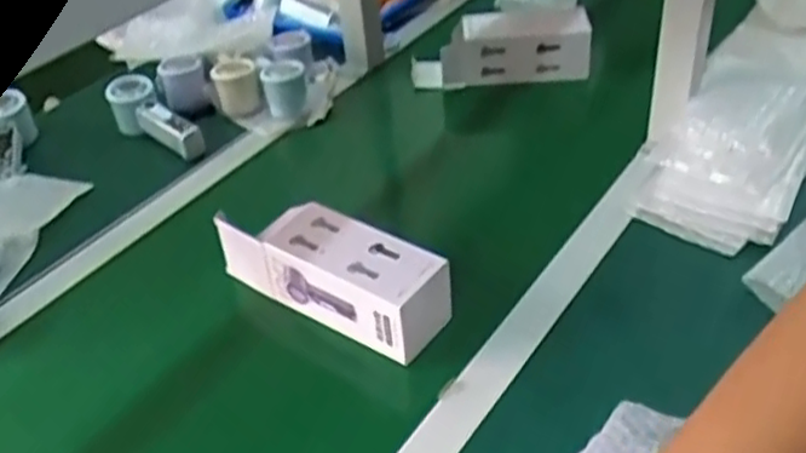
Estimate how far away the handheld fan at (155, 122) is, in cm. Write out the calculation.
Opposite edges: (110, 81), (192, 160)
Physical span: about 14.6 cm
Apparent span = sqrt((192 - 110)^2 + (160 - 81)^2) = 114 px
Focal length: about 810 px
Depth = focal length * physical span / apparent span = 810 * 14.6 / 114 = 103.7 cm
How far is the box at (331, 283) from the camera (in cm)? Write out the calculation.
Opposite edges: (218, 210), (446, 324)
Physical span: about 23.9 cm
Apparent span = sqrt((446 - 218)^2 + (324 - 210)^2) = 255 px
Depth = focal length * physical span / apparent span = 810 * 23.9 / 255 = 75.9 cm
